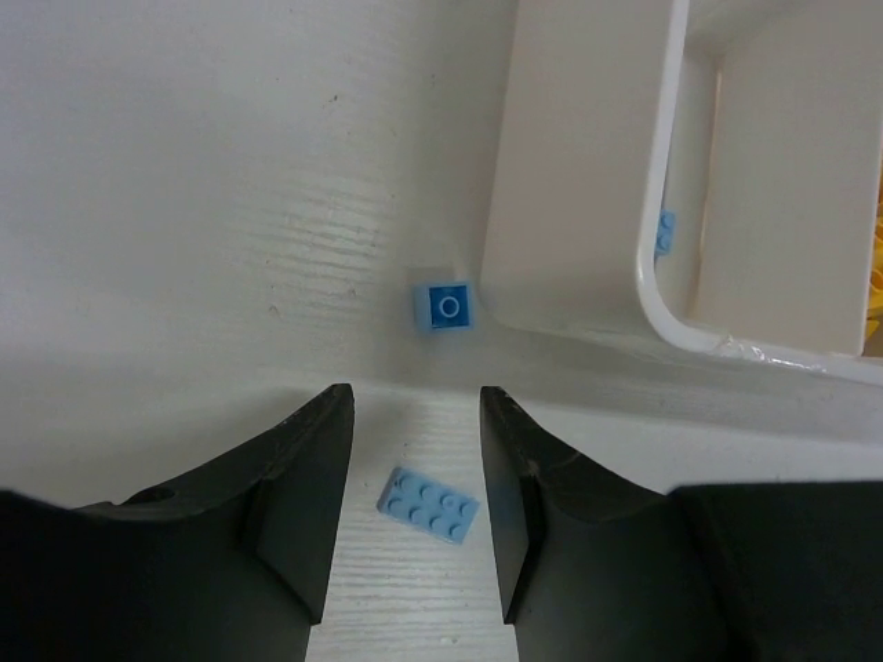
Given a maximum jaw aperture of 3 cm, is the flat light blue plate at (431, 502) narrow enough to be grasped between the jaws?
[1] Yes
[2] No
[1] Yes
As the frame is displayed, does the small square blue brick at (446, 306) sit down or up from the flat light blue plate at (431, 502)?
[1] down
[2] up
[2] up
